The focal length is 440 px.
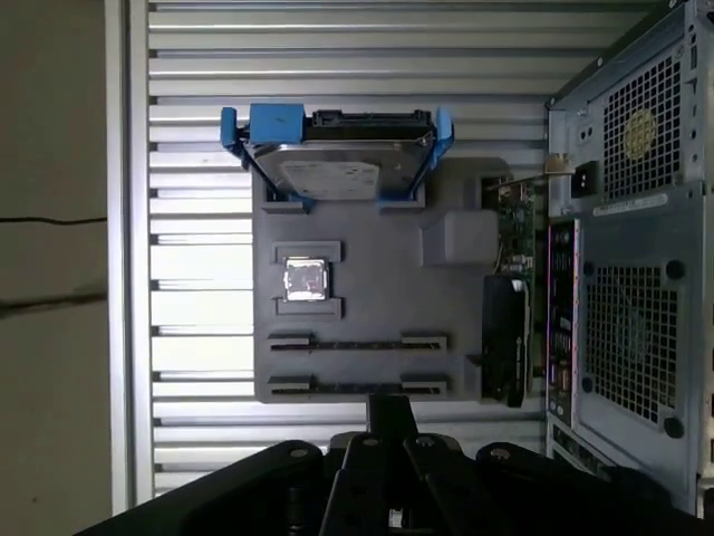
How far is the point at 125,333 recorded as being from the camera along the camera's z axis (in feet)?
1.23

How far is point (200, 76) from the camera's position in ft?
1.23

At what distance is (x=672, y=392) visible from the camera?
230 millimetres

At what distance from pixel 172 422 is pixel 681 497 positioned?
0.36m

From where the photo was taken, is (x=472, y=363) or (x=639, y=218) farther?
(x=472, y=363)

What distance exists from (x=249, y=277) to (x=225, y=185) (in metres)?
0.08

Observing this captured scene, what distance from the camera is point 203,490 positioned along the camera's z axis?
0.09m

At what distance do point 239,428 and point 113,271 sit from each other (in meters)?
0.17

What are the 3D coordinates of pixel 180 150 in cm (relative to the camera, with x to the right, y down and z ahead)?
(-15.2, -10.5, 37.5)

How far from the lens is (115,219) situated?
0.37 metres

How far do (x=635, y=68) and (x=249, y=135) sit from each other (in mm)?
246

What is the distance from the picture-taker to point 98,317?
1.17 meters

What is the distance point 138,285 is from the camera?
1.229ft

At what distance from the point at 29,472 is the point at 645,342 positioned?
1511 mm

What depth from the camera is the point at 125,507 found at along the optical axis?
1.246ft

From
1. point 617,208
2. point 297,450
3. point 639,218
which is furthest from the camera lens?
point 617,208

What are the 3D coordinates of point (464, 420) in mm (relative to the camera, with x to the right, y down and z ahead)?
(92, 127, 379)

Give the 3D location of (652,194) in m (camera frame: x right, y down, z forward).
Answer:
(0.164, -0.044, 0.243)

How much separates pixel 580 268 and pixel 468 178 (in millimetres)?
112

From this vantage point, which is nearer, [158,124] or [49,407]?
[158,124]

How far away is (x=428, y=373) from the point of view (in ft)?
1.22

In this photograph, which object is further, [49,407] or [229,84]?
[49,407]

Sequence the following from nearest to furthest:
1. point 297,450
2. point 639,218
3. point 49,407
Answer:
point 297,450 → point 639,218 → point 49,407
